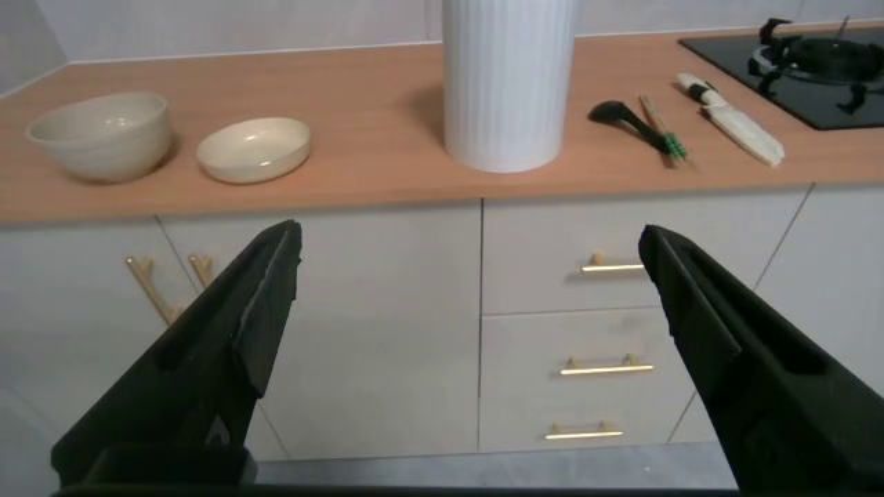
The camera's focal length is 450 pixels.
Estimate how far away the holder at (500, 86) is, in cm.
43.2
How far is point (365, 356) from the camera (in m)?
0.64
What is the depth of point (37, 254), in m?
0.50
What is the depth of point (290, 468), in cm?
91.6
